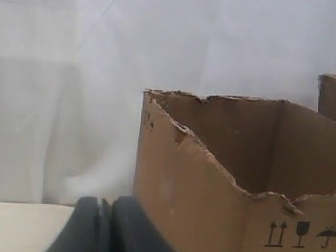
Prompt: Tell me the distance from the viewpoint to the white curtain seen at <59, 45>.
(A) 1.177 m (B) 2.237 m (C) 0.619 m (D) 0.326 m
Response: (C)

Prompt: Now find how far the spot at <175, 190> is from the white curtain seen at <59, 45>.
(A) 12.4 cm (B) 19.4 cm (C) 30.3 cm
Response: (C)

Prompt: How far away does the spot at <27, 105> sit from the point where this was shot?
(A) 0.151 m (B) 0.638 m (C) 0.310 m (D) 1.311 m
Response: (B)

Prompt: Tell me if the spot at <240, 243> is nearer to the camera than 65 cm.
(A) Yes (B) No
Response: (A)

